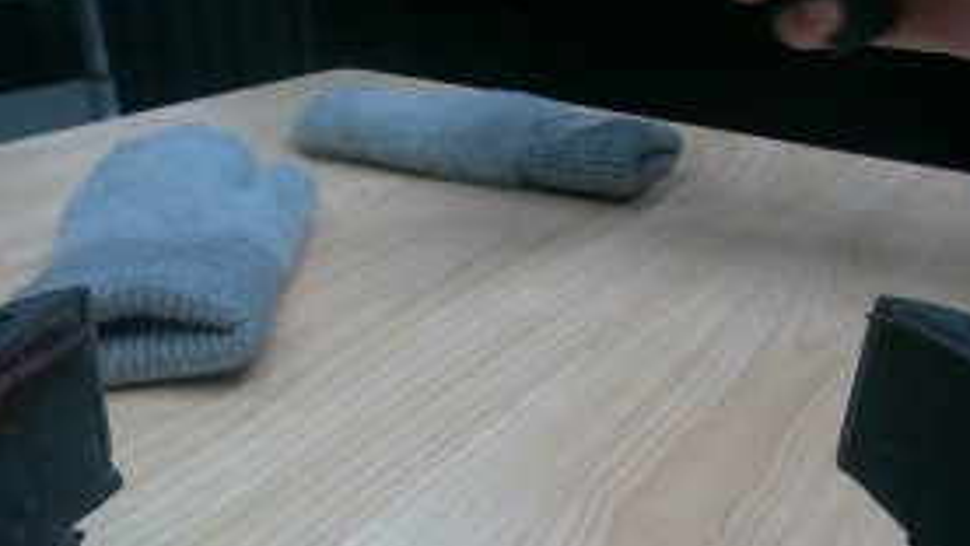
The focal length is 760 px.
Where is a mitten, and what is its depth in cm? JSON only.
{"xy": [492, 138], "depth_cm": 39.3}
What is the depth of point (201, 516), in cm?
18.9
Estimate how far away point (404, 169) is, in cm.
42.7
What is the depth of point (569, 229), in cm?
34.7
